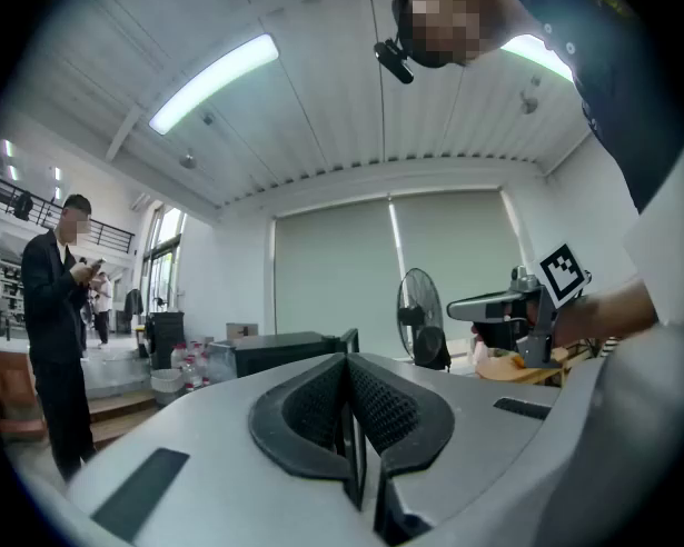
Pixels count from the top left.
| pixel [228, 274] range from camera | 2.3 m |
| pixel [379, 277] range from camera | 2.1 m |
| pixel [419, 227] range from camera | 2.1 m |
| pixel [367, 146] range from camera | 1.7 m |
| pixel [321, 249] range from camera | 2.3 m |
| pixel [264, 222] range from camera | 2.3 m |
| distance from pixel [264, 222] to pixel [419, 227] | 2.2 m |
